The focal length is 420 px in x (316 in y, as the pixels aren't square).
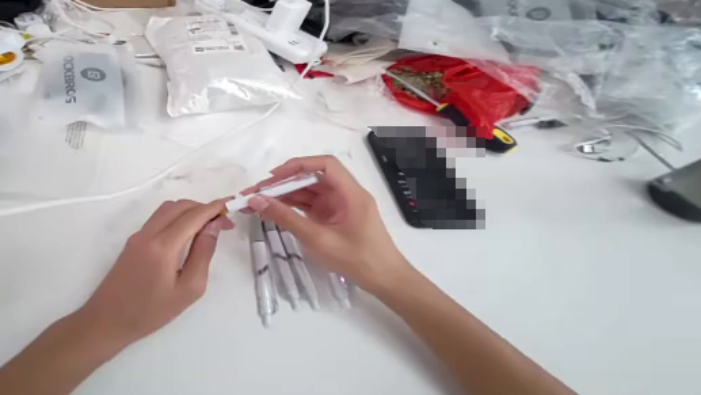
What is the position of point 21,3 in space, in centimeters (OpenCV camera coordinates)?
(-46.6, -36.8, 46.3)

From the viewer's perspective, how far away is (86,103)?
16.39 inches

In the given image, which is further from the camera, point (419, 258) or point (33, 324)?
point (419, 258)

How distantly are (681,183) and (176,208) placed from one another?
2.070 ft

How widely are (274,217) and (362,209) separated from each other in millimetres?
69

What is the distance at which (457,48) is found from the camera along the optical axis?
607 millimetres

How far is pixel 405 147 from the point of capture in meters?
0.549

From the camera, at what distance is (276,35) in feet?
1.879

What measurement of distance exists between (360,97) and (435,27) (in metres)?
0.158

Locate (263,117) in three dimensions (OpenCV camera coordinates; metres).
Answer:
(-0.103, -0.129, 0.514)

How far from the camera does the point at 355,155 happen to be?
54.1cm

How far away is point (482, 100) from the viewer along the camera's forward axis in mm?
575

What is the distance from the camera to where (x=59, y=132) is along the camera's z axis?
0.400 metres

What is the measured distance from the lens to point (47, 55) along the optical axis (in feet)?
1.392

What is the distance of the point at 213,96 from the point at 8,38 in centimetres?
30.9

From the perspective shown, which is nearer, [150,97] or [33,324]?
[33,324]

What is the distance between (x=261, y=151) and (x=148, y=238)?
0.225 meters

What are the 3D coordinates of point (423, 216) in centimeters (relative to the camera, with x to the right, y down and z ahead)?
(7.3, 2.4, 52.7)

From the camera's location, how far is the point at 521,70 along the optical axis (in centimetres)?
60.0

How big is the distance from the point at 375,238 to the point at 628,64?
20.24 inches
